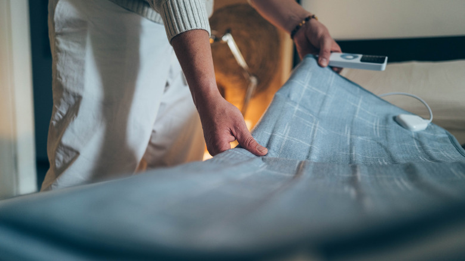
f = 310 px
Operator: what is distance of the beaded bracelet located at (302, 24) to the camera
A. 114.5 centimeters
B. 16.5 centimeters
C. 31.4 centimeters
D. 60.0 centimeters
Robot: D
